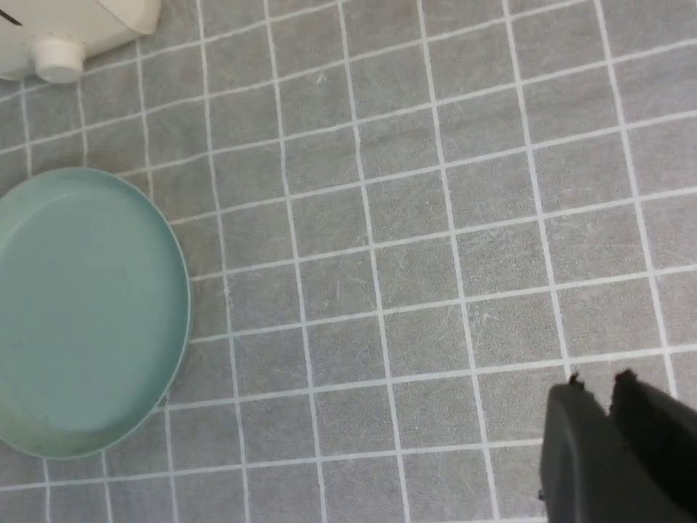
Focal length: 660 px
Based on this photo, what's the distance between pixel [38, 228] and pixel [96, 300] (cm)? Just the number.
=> 7.3
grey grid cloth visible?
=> yes
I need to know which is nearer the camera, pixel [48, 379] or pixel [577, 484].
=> pixel [577, 484]
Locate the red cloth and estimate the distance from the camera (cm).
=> not in the image
